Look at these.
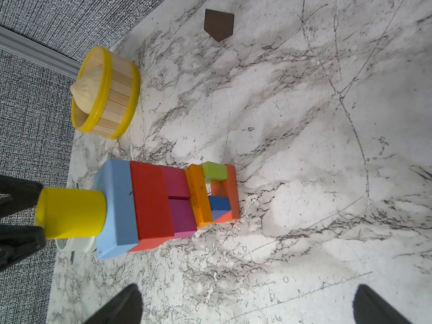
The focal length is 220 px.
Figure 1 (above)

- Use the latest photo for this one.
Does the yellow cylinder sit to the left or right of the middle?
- left
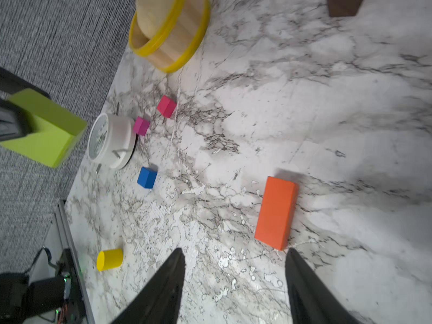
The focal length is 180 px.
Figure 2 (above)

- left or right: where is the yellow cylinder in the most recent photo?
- left
